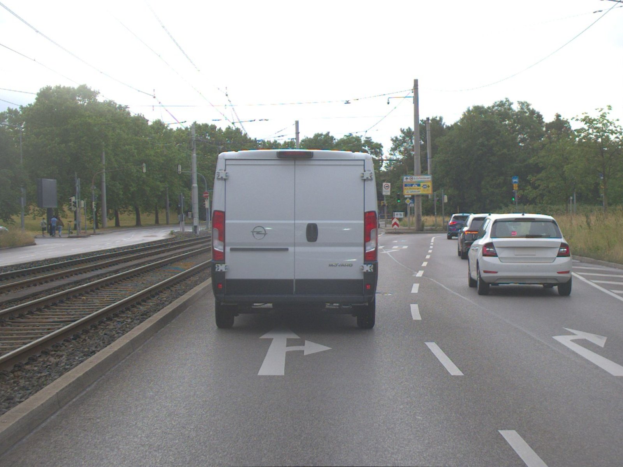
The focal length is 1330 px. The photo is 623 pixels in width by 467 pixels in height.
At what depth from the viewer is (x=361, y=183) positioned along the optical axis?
607 inches

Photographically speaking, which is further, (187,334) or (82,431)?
(187,334)

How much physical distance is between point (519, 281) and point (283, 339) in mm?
8126

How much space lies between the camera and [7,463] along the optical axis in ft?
25.8

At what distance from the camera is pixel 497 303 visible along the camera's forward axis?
21.3 meters

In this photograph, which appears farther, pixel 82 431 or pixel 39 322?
pixel 39 322

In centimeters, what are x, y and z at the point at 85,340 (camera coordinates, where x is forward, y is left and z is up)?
(1548, 261, -123)

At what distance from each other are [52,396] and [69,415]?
30 centimetres

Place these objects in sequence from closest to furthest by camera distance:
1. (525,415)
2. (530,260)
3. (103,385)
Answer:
(525,415) < (103,385) < (530,260)

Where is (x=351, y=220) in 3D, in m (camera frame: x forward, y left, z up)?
(15.40, -0.46, 0.15)

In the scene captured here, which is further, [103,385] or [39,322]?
[39,322]

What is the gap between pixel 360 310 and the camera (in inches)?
612

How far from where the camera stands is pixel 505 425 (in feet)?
30.9

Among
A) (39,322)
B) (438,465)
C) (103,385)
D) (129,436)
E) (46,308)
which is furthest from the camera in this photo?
(46,308)

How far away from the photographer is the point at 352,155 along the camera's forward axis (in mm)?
15442

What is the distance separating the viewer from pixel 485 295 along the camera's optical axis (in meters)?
23.5

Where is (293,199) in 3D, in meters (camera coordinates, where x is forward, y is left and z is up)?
(15.43, 0.20, 0.39)

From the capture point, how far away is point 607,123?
66.5 m

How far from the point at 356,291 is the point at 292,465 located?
7.52 m

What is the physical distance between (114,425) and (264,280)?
6.16 meters

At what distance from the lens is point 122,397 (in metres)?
10.6

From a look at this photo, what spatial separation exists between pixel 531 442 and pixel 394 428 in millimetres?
1071

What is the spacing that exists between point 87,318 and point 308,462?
1149 cm
